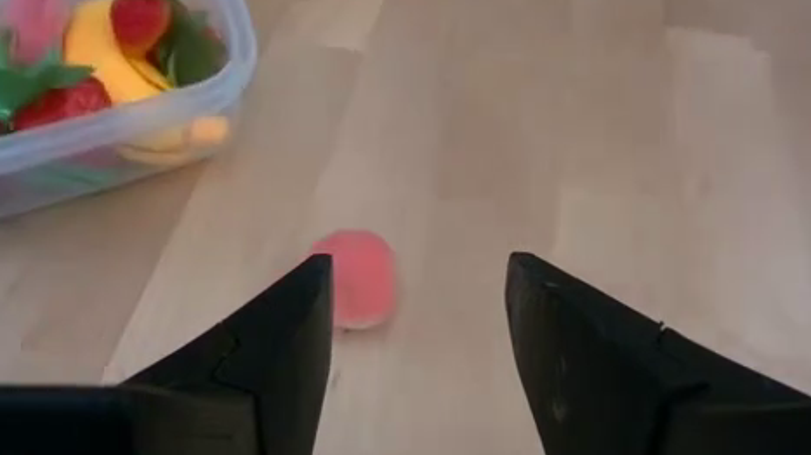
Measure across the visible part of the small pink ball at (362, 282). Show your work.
Physical size ≈ 3.4 cm
Opposite edges: (346, 229), (375, 325)
Apparent size = √((375 − 346)² + (325 − 229)²) = 100 px
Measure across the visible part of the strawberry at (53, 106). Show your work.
Physical size ≈ 3.4 cm
Opposite edges: (12, 121), (104, 90)
Apparent size = √((104 − 12)² + (121 − 90)²) = 97 px
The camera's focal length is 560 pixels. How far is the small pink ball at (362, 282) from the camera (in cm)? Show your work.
Distance from the camera = focal length × physical size / apparent size = 560 × 3.4 / 100 = 19.0 cm
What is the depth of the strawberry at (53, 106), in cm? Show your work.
Distance from the camera = focal length × physical size / apparent size = 560 × 3.4 / 97 = 19.6 cm
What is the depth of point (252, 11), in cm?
28.3
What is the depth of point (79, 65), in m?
0.210
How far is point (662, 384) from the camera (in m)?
0.060
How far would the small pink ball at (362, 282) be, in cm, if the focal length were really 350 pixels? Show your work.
Distance from the camera = focal length × physical size / apparent size = 350 × 3.4 / 100 = 11.9 cm
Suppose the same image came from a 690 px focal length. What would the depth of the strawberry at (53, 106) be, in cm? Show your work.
Distance from the camera = focal length × physical size / apparent size = 690 × 3.4 / 97 = 24.2 cm
